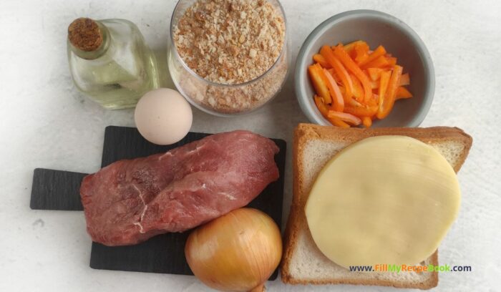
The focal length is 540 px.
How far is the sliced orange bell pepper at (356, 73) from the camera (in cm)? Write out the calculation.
Opposite edges: (338, 45), (370, 97)
Physical size ≈ 4.9 cm
Size in pixels = √((370 − 338)² + (97 − 45)²) = 61 px
Distance from the camera = focal length × physical size ÷ size in pixels = 540 × 4.9 ÷ 61 = 43.4 cm
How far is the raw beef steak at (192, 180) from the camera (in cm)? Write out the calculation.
Opposite edges: (82, 205), (279, 151)
Physical size ≈ 15.6 cm
Size in pixels = √((279 − 82)² + (205 − 151)²) = 204 px
Distance from the camera = focal length × physical size ÷ size in pixels = 540 × 15.6 ÷ 204 = 41.3 cm
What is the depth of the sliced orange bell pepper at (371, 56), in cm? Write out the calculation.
Opposite edges: (360, 66), (383, 47)
Physical size ≈ 2.4 cm
Size in pixels = √((383 − 360)² + (66 − 47)²) = 30 px
Distance from the camera = focal length × physical size ÷ size in pixels = 540 × 2.4 ÷ 30 = 43.2 cm
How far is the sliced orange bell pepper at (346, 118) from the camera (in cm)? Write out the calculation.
Opposite edges: (327, 113), (361, 122)
Physical size ≈ 2.8 cm
Size in pixels = √((361 − 327)² + (122 − 113)²) = 35 px
Distance from the camera = focal length × physical size ÷ size in pixels = 540 × 2.8 ÷ 35 = 43.2 cm
